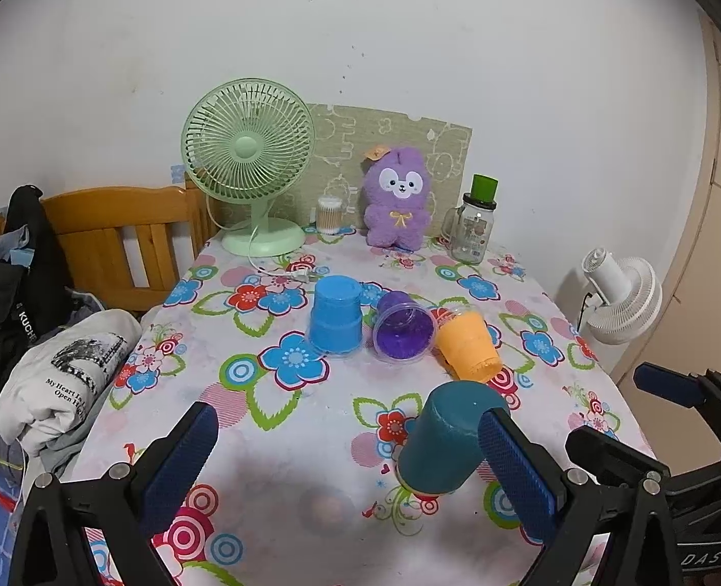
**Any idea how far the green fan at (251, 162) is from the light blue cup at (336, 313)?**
0.282 meters

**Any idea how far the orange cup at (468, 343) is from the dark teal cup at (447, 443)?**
0.173 meters

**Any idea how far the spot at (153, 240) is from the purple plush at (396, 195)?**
0.594 meters

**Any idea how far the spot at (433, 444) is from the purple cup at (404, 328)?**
0.232 meters

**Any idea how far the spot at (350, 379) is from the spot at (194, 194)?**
0.545 meters

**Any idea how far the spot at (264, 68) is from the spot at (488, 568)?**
0.843 meters

